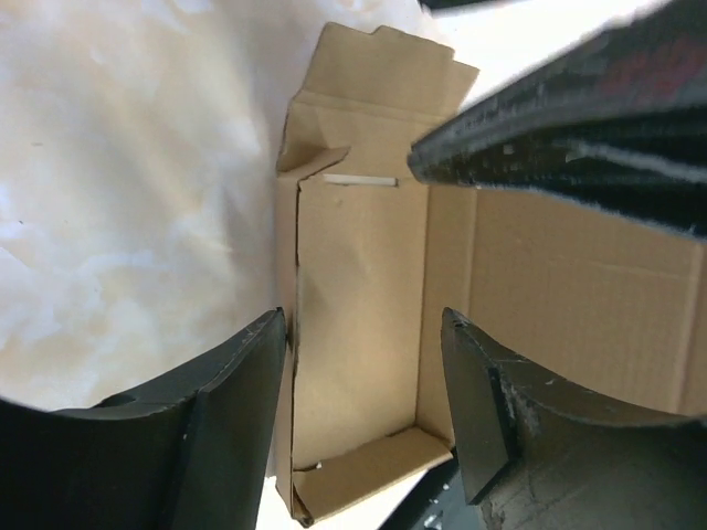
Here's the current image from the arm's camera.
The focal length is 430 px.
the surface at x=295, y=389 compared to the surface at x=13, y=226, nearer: The surface at x=13, y=226.
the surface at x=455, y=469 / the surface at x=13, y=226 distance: 24.2 centimetres.
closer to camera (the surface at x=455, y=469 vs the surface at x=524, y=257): The surface at x=524, y=257.
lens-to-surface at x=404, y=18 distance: 18.5 centimetres.
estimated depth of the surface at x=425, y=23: 19.1 centimetres.
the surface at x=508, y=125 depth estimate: 7.5 centimetres.
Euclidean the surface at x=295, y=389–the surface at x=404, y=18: 16.3 centimetres.
